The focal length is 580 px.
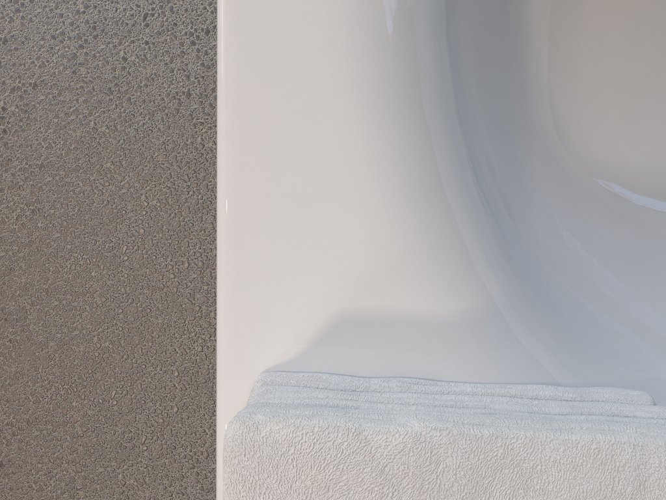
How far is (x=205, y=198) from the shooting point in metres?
0.96

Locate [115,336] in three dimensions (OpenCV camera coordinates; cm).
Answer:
(-36, 15, 96)

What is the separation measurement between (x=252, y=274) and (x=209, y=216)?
53 centimetres

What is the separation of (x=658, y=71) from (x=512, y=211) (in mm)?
432

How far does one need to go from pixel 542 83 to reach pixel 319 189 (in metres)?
0.61

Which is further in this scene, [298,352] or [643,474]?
[298,352]

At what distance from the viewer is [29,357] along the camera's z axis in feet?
3.14

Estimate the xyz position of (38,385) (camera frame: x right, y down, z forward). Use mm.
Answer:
(-489, 234, 957)

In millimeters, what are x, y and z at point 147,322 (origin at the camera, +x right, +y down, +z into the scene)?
(-309, 130, 959)

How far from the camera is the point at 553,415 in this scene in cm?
38

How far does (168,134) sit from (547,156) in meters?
0.61

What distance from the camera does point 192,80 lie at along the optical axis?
96 cm

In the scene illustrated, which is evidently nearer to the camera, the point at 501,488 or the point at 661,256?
the point at 501,488

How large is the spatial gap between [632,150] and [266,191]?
727 millimetres

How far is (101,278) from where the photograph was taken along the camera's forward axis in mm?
959

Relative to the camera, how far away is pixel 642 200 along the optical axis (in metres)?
0.93

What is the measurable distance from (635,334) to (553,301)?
136mm

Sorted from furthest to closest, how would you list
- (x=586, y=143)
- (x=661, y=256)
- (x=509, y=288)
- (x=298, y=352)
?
1. (x=586, y=143)
2. (x=661, y=256)
3. (x=509, y=288)
4. (x=298, y=352)

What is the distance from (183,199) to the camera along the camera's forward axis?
3.15 ft

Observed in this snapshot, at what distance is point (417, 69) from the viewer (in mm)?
482

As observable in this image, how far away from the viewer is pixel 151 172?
96cm

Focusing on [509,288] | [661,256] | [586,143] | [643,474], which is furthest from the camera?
[586,143]

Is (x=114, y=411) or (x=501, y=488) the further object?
(x=114, y=411)
